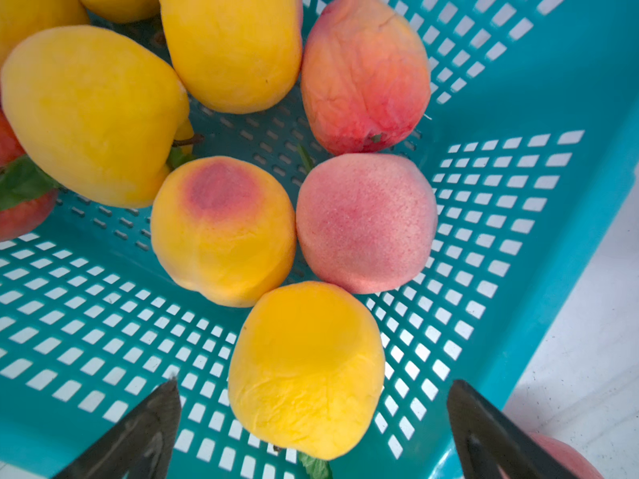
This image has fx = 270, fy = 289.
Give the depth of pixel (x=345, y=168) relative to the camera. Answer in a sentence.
In this image, the depth of pixel (x=345, y=168) is roughly 13 cm.

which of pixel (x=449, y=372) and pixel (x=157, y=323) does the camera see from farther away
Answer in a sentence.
Comparing pixel (x=157, y=323) and pixel (x=449, y=372), the more distant object is pixel (x=157, y=323).

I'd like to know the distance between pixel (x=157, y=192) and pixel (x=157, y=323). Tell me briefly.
Straight-line distance, pixel (x=157, y=192) to pixel (x=157, y=323): 8 cm.

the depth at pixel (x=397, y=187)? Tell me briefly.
Looking through the camera, pixel (x=397, y=187) is about 13 cm away.

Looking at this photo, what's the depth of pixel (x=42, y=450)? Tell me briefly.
From the lens, pixel (x=42, y=450) is about 9 cm away.

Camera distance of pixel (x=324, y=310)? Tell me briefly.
Along the camera's viewing axis, pixel (x=324, y=310) is 12 cm out.

